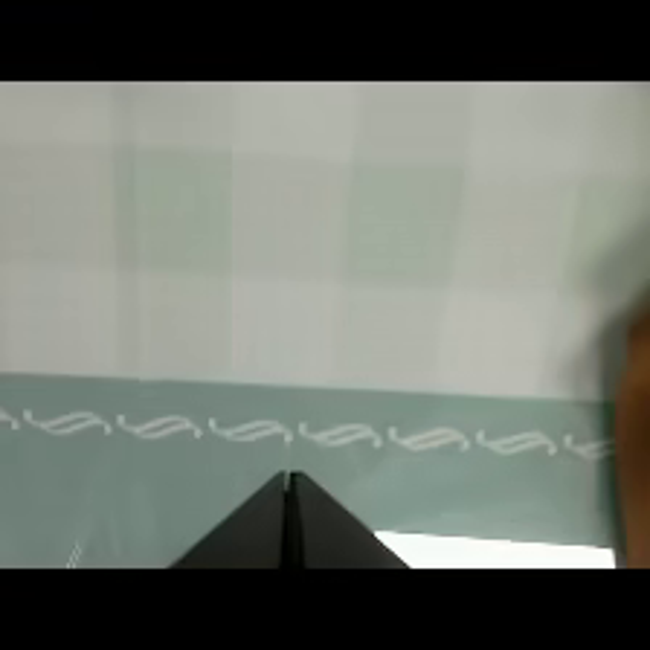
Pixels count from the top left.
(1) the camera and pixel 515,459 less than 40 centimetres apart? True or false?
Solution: True.
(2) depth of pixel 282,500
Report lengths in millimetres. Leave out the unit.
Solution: 171
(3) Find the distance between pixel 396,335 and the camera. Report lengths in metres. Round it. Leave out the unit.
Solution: 0.27
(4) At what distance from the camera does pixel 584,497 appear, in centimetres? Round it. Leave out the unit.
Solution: 30
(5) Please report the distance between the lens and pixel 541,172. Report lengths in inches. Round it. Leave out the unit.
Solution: 10
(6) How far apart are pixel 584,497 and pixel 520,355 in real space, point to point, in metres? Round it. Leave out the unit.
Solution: 0.08
